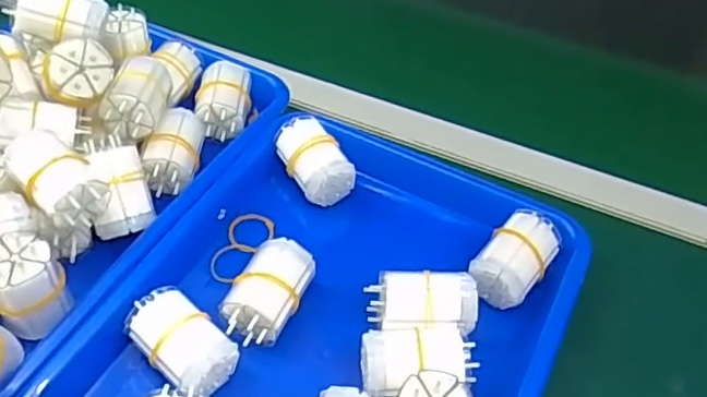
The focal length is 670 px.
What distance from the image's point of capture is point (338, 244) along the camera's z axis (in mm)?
508

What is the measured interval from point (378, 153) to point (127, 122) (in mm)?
185

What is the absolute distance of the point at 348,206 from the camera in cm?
51.5

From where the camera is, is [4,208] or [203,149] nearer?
[4,208]

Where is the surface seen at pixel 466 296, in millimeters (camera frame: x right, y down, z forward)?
(68, 59, 406)

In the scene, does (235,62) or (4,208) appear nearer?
(4,208)

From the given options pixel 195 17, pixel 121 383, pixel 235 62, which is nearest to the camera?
pixel 121 383

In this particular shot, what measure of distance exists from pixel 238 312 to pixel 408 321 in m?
0.10

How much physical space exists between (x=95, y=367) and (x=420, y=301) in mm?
193

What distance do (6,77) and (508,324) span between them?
34.7 centimetres

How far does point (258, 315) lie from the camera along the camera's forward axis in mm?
391

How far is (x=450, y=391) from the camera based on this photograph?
13.43 inches

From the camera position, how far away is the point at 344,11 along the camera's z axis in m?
1.76

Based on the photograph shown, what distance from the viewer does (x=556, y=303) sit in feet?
1.39

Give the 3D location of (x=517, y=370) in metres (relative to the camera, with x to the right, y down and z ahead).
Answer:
(0.096, 0.100, 0.393)

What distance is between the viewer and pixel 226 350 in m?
0.38

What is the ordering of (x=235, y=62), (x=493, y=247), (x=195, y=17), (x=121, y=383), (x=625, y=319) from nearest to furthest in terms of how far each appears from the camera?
1. (x=121, y=383)
2. (x=493, y=247)
3. (x=625, y=319)
4. (x=235, y=62)
5. (x=195, y=17)

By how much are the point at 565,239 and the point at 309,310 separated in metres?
0.18

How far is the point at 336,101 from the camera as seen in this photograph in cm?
57.8

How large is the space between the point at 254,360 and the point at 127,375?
0.07m

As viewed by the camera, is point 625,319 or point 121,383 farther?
point 625,319

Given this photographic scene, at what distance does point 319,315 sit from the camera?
47.8 centimetres

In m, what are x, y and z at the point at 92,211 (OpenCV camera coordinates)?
(-0.160, 0.008, 0.411)
